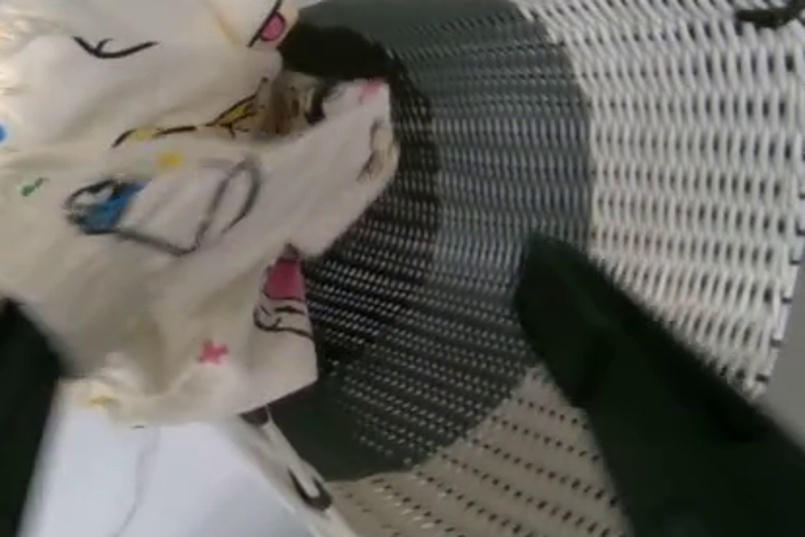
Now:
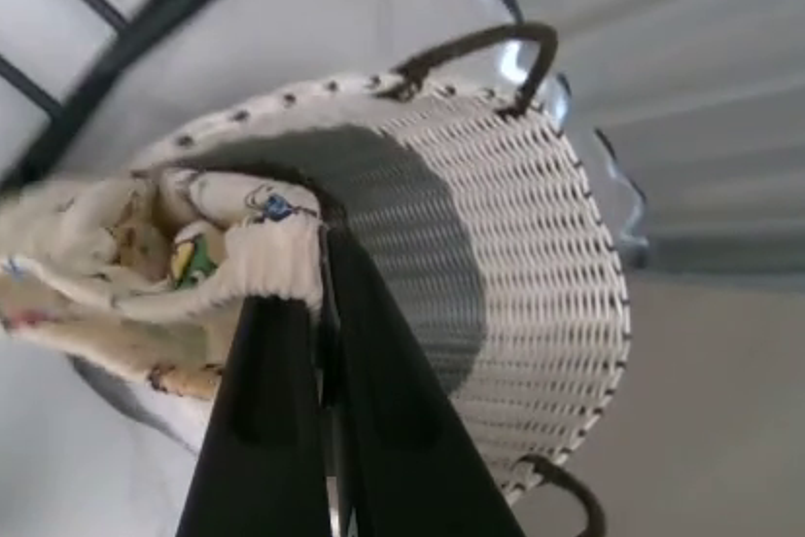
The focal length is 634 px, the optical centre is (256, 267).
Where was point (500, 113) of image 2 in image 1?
[740, 18]
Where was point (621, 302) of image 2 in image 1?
[780, 299]
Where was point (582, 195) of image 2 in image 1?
[800, 156]
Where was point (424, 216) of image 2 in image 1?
[539, 140]
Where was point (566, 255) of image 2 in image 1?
[728, 228]
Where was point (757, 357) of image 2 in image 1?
out of view
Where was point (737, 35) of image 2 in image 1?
out of view
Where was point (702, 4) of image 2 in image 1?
out of view
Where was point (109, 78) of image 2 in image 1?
out of view
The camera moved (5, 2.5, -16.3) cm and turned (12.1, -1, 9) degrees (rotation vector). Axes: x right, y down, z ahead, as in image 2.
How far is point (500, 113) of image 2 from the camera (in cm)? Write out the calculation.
Match in image 1: (740, 18)
Lens distortion: too large to triangulate
Depth by eye ≈ 52.2 cm
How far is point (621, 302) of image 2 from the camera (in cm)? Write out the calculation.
Match in image 1: (780, 299)
Lens distortion: too large to triangulate
Depth by eye ≈ 61.6 cm
